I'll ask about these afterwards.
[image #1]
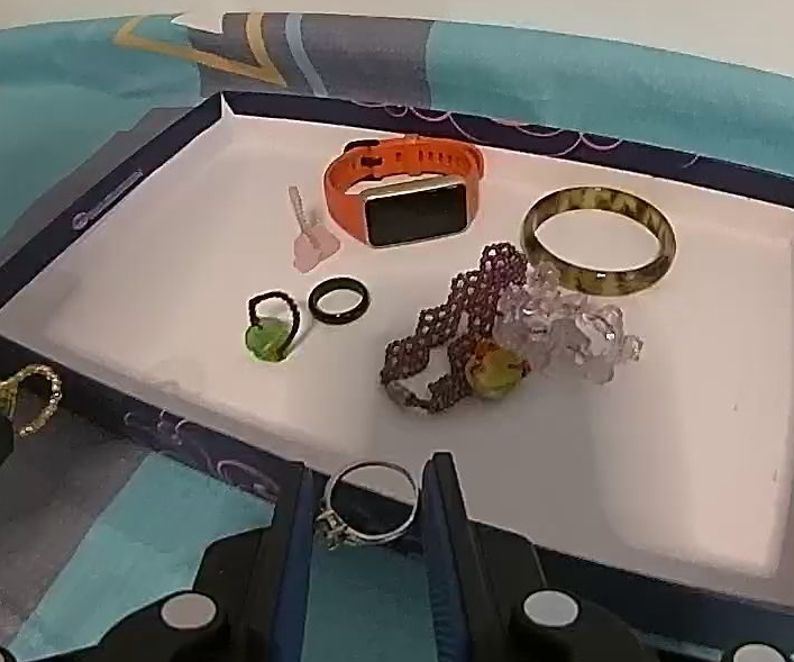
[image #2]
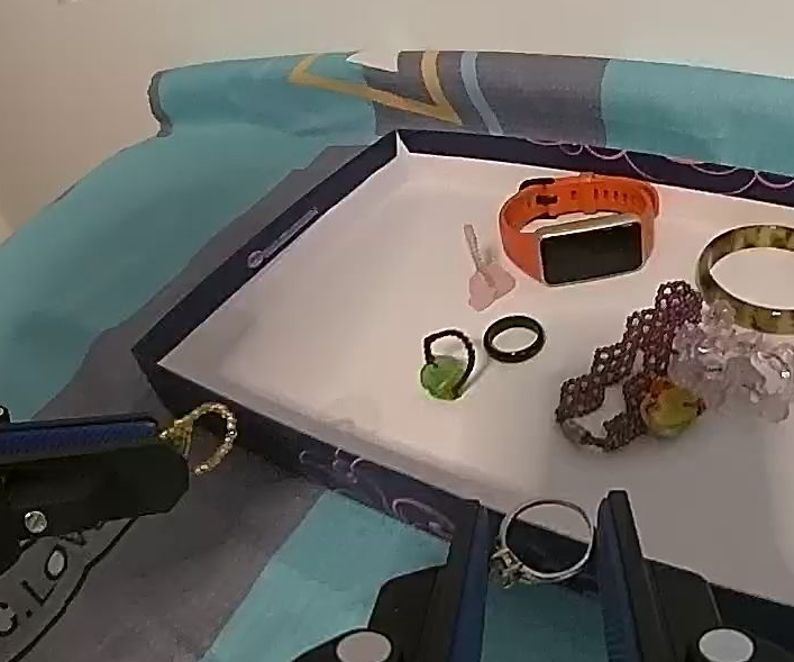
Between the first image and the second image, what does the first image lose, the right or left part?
left
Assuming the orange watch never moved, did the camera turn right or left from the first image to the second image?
left
